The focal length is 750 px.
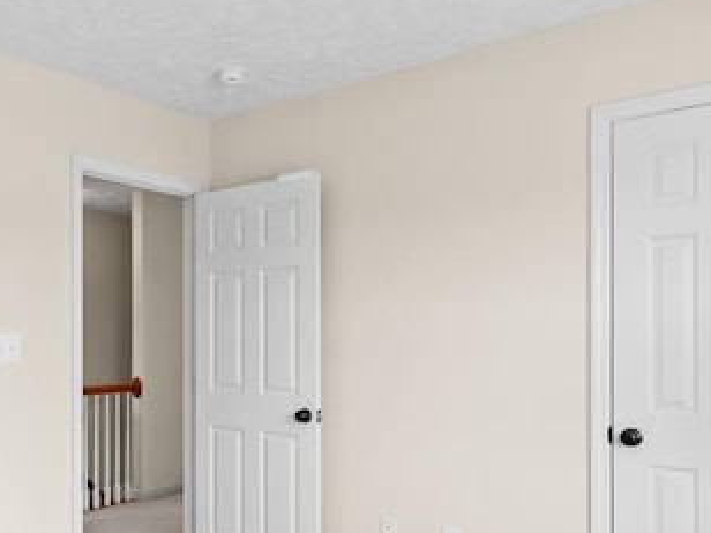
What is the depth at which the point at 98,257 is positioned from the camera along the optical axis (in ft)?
21.8

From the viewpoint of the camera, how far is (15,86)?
2988 millimetres

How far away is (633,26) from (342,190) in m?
1.30

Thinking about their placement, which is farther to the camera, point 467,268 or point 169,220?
point 169,220

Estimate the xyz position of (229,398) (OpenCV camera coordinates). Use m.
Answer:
(-0.64, 0.67, 3.71)

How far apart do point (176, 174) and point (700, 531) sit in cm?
269

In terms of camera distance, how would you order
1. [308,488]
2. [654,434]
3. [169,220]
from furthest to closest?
[169,220] → [308,488] → [654,434]

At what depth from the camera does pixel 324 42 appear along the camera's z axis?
9.97 feet

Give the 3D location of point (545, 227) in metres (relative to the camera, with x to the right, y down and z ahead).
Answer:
(0.70, -0.14, 3.06)

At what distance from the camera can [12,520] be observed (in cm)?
283

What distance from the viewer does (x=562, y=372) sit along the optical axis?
2993 millimetres

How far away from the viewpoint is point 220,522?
3.70 metres

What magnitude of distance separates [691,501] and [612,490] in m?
0.24

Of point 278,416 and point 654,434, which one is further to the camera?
point 278,416

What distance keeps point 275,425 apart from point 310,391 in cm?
27

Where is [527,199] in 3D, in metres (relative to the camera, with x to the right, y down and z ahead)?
(0.64, -0.25, 3.11)

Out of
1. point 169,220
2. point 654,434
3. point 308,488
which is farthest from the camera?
point 169,220

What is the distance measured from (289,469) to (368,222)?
4.00 ft

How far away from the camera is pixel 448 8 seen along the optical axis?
9.26ft

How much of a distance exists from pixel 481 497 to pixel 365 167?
1515 mm

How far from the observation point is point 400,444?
131 inches

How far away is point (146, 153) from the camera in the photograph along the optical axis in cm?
361
